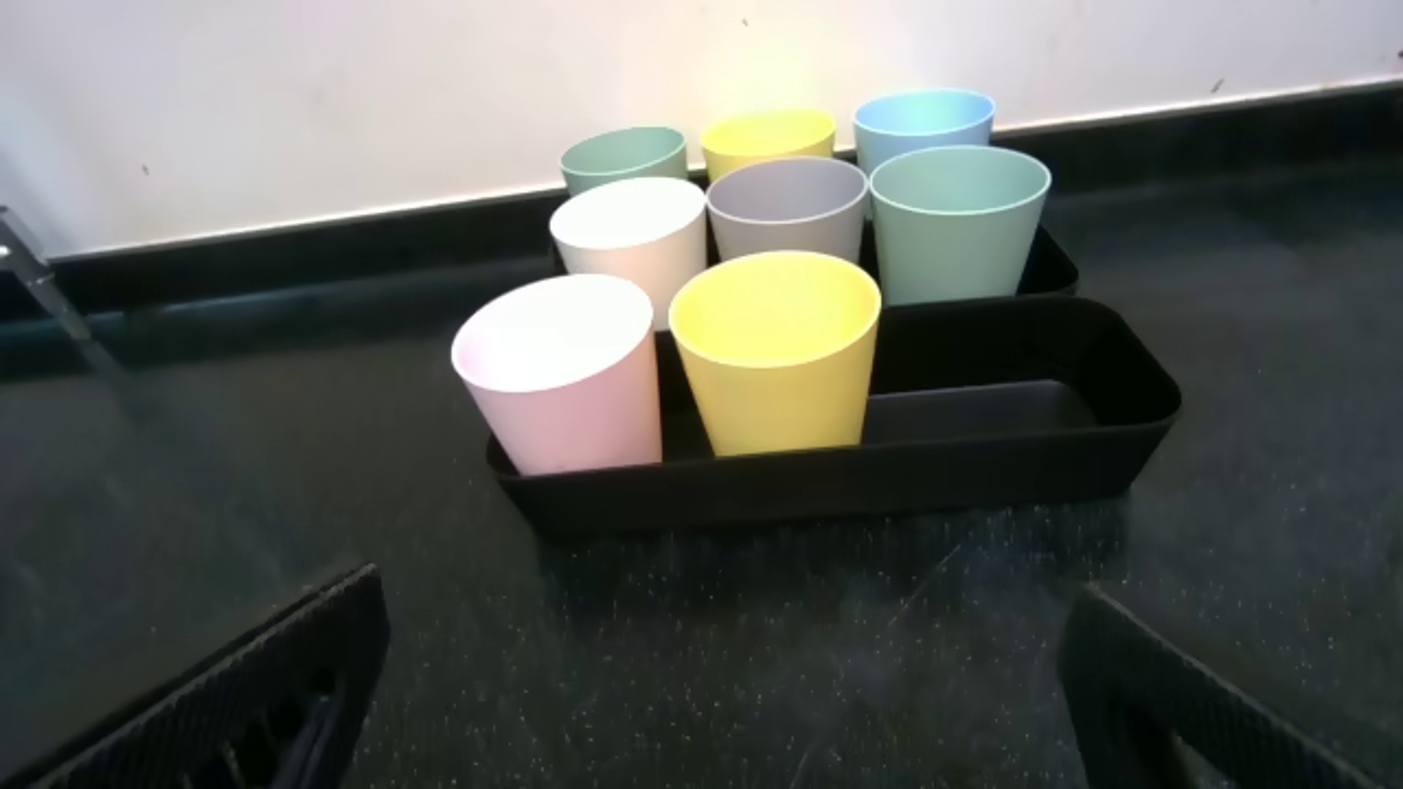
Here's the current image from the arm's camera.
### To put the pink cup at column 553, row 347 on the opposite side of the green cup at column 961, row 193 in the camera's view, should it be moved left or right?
Right

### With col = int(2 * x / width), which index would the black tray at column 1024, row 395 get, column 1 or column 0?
Column 1

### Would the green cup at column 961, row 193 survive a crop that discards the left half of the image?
Yes

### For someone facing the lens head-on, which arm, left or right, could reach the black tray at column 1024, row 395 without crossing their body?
Left

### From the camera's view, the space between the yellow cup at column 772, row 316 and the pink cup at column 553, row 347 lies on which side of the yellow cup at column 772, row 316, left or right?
Left

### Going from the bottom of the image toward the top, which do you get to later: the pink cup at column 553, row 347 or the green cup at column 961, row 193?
The green cup

